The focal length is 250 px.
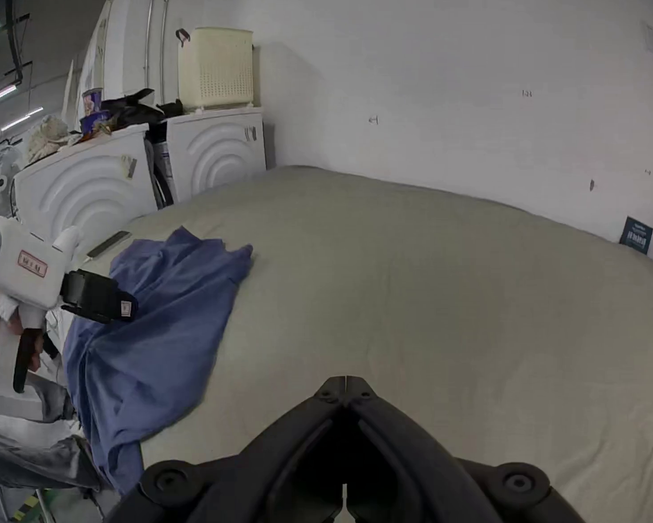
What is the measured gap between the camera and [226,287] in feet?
1.248

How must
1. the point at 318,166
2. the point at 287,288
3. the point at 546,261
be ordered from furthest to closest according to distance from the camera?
the point at 318,166 → the point at 546,261 → the point at 287,288

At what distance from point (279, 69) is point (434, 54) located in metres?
0.838

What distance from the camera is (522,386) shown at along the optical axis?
0.203 metres

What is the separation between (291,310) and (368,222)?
33.8 centimetres

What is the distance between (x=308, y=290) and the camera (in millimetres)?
378

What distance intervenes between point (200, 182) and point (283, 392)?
107.0cm

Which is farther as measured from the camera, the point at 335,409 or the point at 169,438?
the point at 169,438

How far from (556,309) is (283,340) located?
1.411 ft

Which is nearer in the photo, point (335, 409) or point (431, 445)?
point (431, 445)

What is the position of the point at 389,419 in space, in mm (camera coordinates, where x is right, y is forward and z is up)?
(20, 71, -52)

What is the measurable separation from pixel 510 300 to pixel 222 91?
1.468 meters

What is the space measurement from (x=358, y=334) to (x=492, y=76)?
40.99 inches

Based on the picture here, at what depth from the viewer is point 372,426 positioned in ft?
0.225

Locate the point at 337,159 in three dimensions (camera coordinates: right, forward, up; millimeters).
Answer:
(50, 1207, 513)

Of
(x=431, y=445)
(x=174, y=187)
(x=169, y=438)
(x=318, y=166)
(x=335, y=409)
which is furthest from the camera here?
(x=318, y=166)

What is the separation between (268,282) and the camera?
1.311 feet

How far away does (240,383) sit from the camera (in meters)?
0.245

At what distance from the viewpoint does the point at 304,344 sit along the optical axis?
0.289 m

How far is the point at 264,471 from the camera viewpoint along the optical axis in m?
0.049

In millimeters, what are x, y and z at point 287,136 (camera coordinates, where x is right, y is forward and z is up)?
(-229, 1320, 702)

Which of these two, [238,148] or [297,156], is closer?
[238,148]

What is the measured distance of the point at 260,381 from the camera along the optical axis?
0.247 metres
